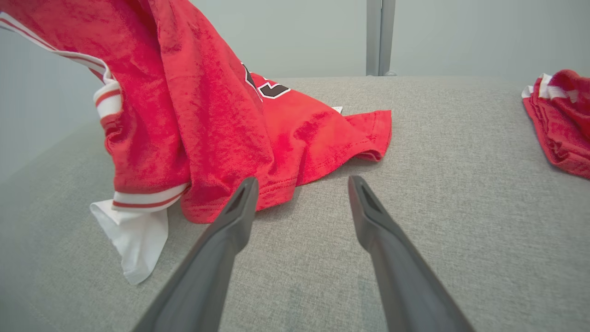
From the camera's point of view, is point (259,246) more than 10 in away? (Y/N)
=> N
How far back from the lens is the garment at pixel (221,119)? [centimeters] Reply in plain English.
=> The garment at pixel (221,119) is at a depth of 19.9 cm.
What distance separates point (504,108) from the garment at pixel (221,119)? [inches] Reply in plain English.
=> Measured point to point, point (504,108) and the garment at pixel (221,119) are 12.1 in apart.
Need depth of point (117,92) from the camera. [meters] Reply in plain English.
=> Looking through the camera, point (117,92) is about 0.149 m away.
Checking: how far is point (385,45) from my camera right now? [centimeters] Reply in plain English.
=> In camera coordinates, point (385,45) has a depth of 61.9 cm.
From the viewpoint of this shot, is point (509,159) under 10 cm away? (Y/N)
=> N
